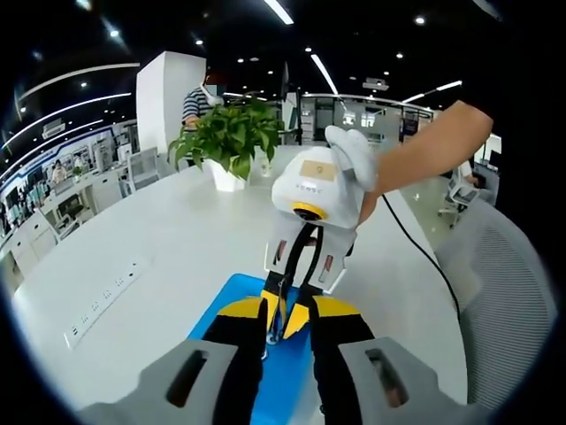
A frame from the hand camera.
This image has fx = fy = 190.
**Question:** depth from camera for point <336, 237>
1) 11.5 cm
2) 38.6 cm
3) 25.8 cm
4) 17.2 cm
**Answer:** 4) 17.2 cm

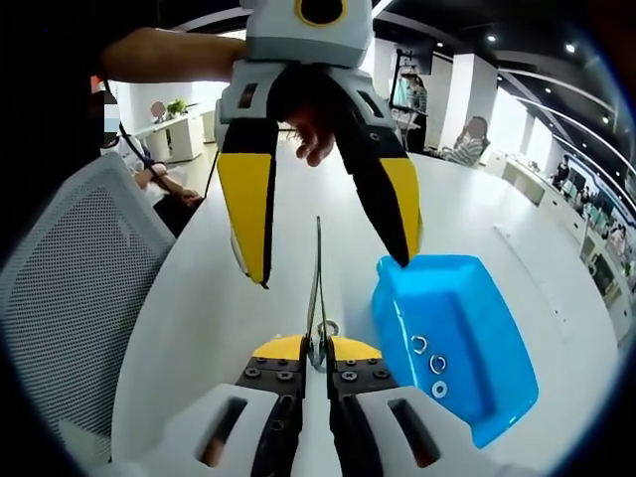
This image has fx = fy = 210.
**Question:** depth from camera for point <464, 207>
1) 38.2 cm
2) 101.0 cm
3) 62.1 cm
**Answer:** 1) 38.2 cm

